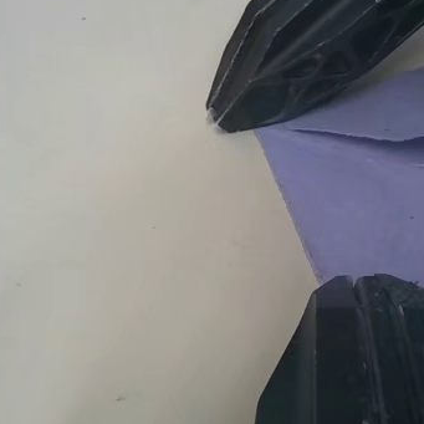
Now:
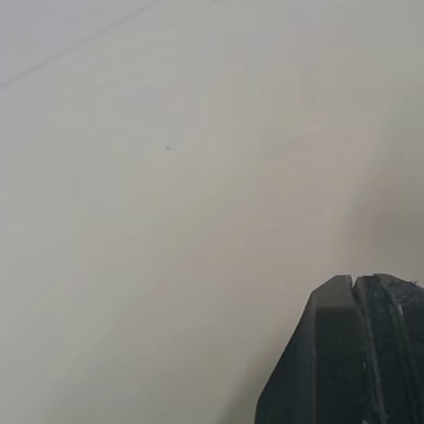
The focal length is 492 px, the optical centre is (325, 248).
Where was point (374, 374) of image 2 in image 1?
on the gripper
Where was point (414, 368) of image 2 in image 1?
on the gripper
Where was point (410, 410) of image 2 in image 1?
on the gripper
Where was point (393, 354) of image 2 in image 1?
on the gripper
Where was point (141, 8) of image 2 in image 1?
out of view
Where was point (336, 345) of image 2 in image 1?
on the gripper
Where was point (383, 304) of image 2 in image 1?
on the gripper
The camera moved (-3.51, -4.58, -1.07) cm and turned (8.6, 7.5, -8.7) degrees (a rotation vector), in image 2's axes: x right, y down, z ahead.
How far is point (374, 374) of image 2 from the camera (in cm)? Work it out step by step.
Same point in image 1: it moves with the camera, so can't triangulate
Depth: about 6.3 cm
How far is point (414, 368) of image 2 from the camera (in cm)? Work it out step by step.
Same point in image 1: it moves with the camera, so can't triangulate
Depth: about 6.3 cm
